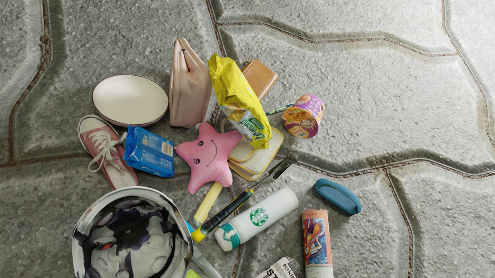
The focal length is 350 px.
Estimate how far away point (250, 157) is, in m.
0.94
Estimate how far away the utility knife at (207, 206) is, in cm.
89.9
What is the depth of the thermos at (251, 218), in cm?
87.9
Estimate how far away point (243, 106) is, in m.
0.85
